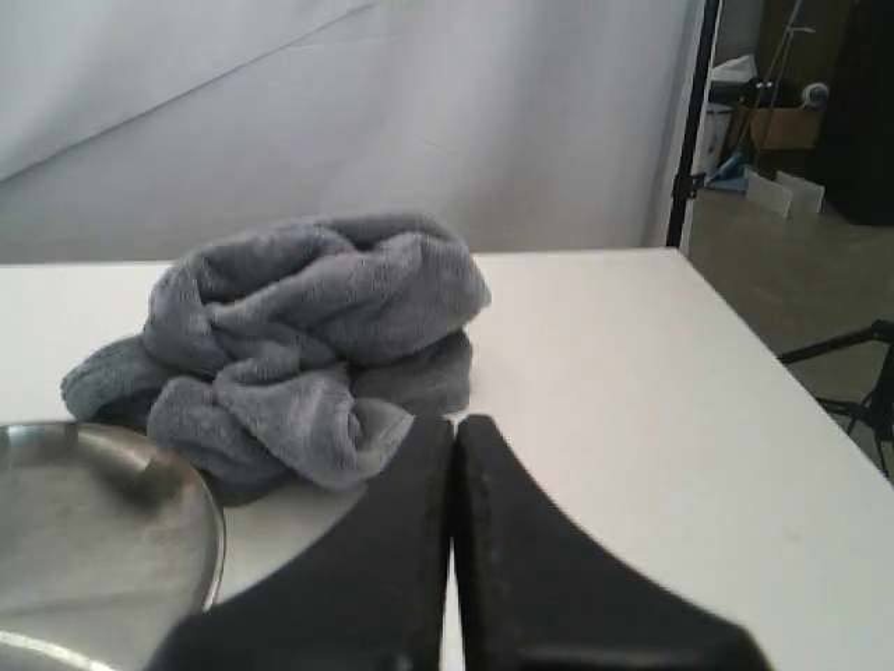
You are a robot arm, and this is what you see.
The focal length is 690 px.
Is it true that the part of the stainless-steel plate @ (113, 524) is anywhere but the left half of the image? no
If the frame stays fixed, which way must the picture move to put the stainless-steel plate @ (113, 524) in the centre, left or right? right
